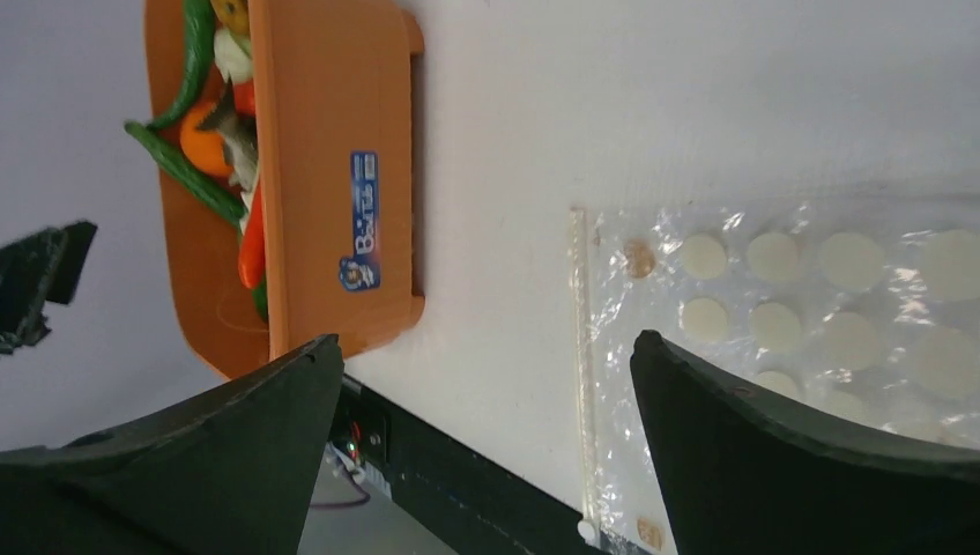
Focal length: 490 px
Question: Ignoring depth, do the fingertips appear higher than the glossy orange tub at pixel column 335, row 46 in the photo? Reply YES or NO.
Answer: NO.

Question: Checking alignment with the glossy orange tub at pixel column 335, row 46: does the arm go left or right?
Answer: Left for the glossy orange tub at pixel column 335, row 46.

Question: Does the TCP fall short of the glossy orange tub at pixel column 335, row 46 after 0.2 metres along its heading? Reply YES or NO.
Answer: YES

